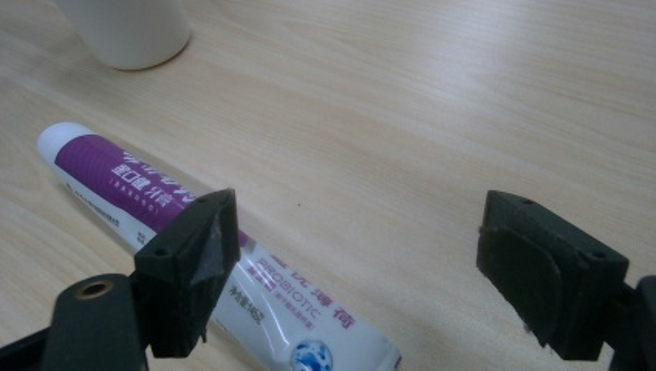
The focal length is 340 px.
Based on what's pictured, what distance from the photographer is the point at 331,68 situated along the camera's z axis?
0.742 feet

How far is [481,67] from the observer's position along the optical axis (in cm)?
21.8

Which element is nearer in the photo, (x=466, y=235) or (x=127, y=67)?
(x=466, y=235)

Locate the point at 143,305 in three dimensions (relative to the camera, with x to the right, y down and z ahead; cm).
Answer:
(-3.5, 2.3, 6.4)

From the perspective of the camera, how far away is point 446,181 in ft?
0.562

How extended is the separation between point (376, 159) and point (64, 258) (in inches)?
6.35

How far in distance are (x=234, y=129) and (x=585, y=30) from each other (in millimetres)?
250

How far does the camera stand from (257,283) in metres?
0.115

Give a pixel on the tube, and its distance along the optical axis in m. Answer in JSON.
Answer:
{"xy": [146, 192], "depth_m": 0.139}

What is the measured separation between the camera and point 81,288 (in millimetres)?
61

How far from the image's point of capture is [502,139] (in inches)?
7.24

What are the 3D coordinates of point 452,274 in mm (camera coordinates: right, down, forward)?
(54, 38, 145)

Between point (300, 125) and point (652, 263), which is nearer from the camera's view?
point (652, 263)

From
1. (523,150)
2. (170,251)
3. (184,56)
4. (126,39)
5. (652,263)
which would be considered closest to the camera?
(170,251)

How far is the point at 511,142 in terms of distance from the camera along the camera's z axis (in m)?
0.183

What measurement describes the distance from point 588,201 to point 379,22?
182mm

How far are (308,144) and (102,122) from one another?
0.133 metres

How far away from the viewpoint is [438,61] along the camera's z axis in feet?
0.735
